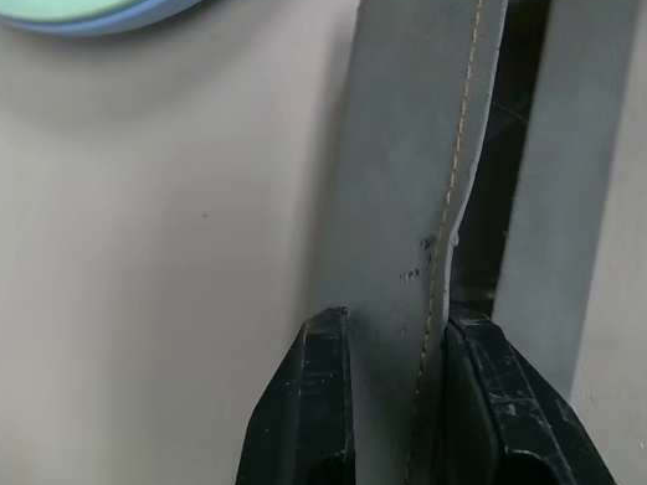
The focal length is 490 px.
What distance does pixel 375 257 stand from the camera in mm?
102

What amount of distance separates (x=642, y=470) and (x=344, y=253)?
101 millimetres

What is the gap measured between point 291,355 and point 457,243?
46 millimetres

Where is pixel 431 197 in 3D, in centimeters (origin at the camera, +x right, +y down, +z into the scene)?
(2.1, -0.9, 9.7)

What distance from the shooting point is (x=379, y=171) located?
106 millimetres

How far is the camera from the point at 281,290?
157 mm

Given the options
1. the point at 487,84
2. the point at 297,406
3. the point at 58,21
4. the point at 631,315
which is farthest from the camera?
the point at 58,21

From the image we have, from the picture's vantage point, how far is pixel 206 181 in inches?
6.55

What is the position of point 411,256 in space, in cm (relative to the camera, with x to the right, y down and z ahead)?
(1.7, 0.3, 9.7)

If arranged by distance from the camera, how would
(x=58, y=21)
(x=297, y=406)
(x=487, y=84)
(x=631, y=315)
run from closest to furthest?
(x=297, y=406) < (x=487, y=84) < (x=631, y=315) < (x=58, y=21)

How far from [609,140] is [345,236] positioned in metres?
0.062

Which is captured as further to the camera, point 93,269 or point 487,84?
point 93,269

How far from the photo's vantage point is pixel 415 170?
100mm

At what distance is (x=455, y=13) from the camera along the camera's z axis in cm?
10.2

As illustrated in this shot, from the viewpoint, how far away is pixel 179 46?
0.172 m

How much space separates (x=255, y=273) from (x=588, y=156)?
0.330ft

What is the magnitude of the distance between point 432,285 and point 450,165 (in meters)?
0.024

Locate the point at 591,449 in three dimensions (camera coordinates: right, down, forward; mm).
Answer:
(35, 27, 62)

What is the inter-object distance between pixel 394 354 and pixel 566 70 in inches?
2.70

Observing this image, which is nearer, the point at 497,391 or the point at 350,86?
the point at 497,391

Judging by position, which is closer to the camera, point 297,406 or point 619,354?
point 297,406

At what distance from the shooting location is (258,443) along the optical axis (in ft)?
0.211

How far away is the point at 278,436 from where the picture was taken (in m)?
0.065
